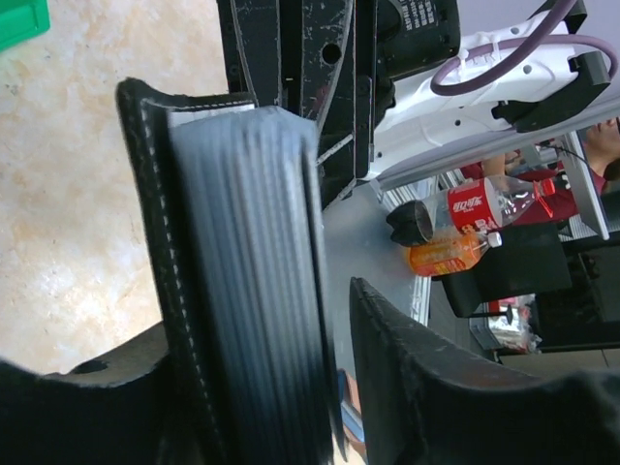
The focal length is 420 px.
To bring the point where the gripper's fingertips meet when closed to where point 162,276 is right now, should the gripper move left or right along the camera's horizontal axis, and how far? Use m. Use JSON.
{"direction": "left", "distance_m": 0.019}

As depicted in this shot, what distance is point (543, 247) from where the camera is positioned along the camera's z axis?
2.704m

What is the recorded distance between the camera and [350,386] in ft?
2.063

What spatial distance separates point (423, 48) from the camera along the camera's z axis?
0.851 feet

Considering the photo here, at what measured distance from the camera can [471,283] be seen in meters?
2.745

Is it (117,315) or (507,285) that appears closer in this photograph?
(117,315)

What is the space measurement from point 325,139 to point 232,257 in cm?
13.7

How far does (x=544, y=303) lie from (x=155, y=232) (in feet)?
16.915

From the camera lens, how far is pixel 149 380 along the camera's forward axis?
0.204 ft

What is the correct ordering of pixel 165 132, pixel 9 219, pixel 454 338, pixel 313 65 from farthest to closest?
pixel 454 338 → pixel 9 219 → pixel 313 65 → pixel 165 132

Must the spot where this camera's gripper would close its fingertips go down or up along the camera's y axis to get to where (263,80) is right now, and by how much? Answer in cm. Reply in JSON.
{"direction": "up", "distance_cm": 8.1}

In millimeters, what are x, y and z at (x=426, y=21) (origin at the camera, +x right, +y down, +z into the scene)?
(69, -126, 251)

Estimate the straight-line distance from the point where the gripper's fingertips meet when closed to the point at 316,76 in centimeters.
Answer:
8.6

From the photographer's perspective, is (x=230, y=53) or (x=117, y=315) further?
(x=117, y=315)

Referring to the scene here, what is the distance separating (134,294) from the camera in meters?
0.427

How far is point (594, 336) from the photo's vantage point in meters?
4.034

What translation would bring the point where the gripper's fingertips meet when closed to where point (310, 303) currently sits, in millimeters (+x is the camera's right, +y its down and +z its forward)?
(7, -5, -66)

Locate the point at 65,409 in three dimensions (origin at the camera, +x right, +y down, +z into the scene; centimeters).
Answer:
(-2.7, 1.9, 4.4)

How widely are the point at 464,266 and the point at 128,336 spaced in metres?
0.769

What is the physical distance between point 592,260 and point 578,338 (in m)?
0.998

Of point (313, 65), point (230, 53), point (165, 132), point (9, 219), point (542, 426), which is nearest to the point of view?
point (542, 426)

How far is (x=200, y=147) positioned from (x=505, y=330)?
12.828ft

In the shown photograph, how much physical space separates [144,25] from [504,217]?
2.401 ft

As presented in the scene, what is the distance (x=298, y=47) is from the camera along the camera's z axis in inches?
6.79

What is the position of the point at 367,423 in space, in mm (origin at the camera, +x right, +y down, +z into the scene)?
(15, 51, 113)

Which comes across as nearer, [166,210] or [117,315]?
[166,210]

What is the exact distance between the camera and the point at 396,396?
0.081 meters
